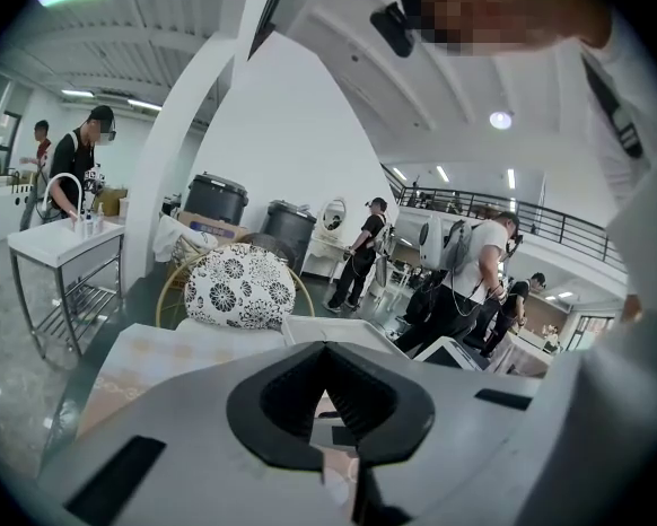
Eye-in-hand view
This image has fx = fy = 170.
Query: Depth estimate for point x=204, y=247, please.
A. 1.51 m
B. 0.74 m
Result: B
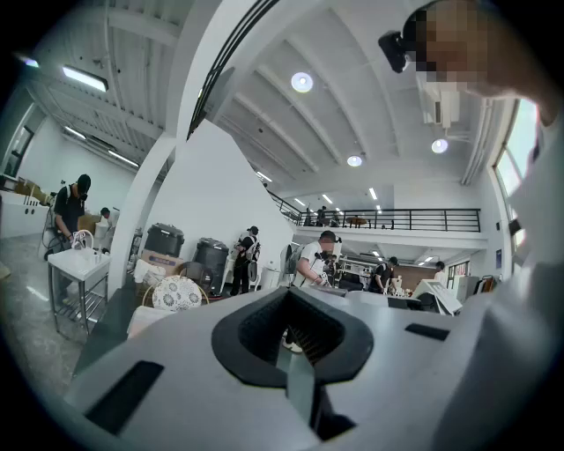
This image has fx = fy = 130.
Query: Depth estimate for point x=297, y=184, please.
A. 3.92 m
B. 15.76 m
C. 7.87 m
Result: C
